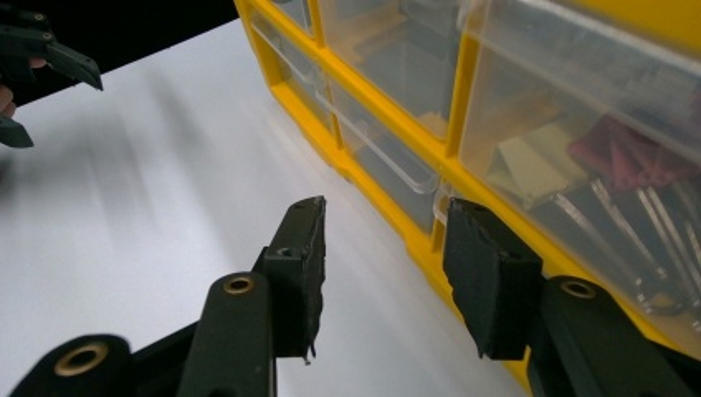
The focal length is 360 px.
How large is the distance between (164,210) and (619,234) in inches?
13.19

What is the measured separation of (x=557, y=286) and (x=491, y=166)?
0.086 metres

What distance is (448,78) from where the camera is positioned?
5.69 inches

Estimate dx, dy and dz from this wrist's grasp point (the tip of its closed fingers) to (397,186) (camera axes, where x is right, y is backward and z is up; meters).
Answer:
(0.024, -0.137, 0.015)

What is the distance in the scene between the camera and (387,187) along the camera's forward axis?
267 mm

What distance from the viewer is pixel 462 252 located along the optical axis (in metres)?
0.092

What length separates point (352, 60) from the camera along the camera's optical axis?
20.8 centimetres

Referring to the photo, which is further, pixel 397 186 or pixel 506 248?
pixel 397 186

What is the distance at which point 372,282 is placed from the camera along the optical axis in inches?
10.36

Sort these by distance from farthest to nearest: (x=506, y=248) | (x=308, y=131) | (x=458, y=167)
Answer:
(x=308, y=131), (x=458, y=167), (x=506, y=248)

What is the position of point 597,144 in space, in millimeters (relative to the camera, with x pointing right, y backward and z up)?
(72, -104, 16)

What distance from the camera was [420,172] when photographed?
0.621ft

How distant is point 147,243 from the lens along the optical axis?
31.1cm

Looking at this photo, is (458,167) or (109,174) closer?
(458,167)

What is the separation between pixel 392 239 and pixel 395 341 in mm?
77

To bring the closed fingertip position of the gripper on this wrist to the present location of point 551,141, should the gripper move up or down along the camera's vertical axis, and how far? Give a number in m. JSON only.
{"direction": "up", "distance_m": 0.025}

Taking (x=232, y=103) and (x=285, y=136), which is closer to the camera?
(x=285, y=136)

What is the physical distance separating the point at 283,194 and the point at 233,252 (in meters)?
0.066

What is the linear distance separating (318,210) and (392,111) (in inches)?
4.48

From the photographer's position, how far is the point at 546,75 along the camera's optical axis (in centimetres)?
9.7

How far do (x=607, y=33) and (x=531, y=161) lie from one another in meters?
0.054

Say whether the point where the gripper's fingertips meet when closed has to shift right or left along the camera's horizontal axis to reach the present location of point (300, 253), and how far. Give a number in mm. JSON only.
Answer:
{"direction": "left", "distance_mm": 19}

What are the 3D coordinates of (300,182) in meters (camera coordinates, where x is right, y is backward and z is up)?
(-0.045, -0.327, 0.014)

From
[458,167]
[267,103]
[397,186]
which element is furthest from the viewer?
[267,103]

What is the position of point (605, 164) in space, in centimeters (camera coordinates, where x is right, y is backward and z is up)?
(7.6, -10.5, 1.0)

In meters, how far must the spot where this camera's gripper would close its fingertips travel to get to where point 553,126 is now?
0.063

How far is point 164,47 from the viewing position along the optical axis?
54.7 centimetres
